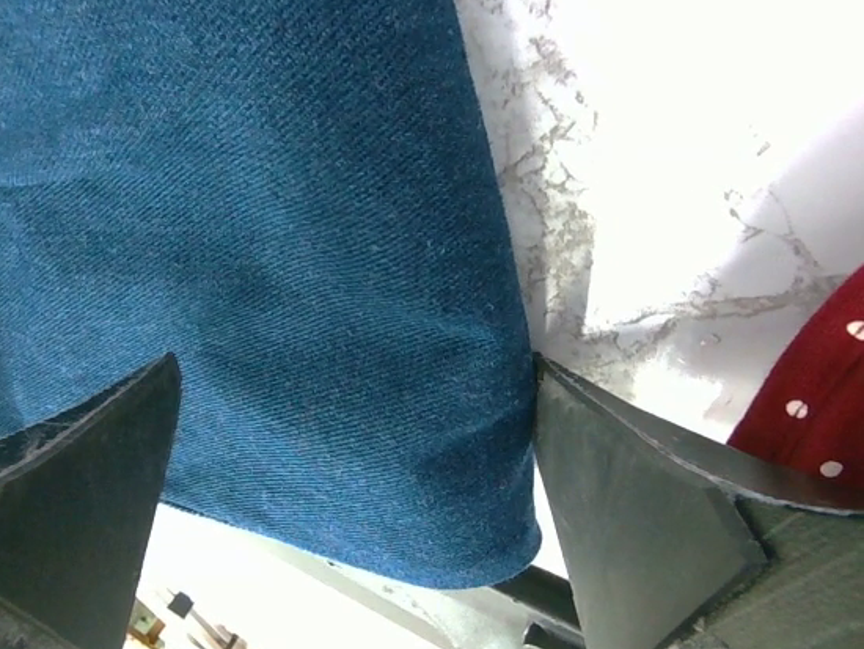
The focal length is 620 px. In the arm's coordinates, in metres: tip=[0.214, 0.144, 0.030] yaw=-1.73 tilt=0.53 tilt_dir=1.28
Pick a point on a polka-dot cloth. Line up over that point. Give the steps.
Polka-dot cloth: pixel (803, 423)
Spot straight below the gripper: (350, 373)
Error right in the picture ≈ 0.081 m
Error up in the picture ≈ 0.039 m (measured in the arm's xy plane; from this camera angle, the point appears below the landing spot)
Picture right, in the arm's axes = (cos(yaw), sin(yaw)) = (cos(-1.73), sin(-1.73)) = (-0.159, -0.987)
Picture up, in the arm's axes = (-sin(yaw), cos(yaw)) = (0.987, -0.159)
Move = error right · picture right + error up · picture up = 0.081 · (-0.159, -0.987) + 0.039 · (0.987, -0.159) = (0.026, -0.086) m
Target = tip + move = (0.214, 0.144) + (0.026, -0.086) = (0.240, 0.058) m
Length of the move = √(0.026² + (-0.086)²) = 0.090 m
Lined up before the move (within 0.02 m)? 0.090 ≥ 0.02, so no
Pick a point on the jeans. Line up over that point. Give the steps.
Jeans: pixel (184, 132)
Spot straight below the gripper: (350, 373)
Error right in the picture ≈ -0.035 m
Error up in the picture ≈ 0.058 m
Picture right, in the arm's axes = (cos(yaw), sin(yaw)) = (cos(-1.73), sin(-1.73)) = (-0.159, -0.987)
Picture up, in the arm's axes = (-sin(yaw), cos(yaw)) = (0.987, -0.159)
Move = error right · picture right + error up · picture up = -0.035 · (-0.159, -0.987) + 0.058 · (0.987, -0.159) = (0.063, 0.025) m
Target = tip + move = (0.214, 0.144) + (0.063, 0.025) = (0.277, 0.169) m
Length of the move = √(0.063² + 0.025²) = 0.068 m
Lined up before the move (within 0.02 m)? 0.068 ≥ 0.02, so no
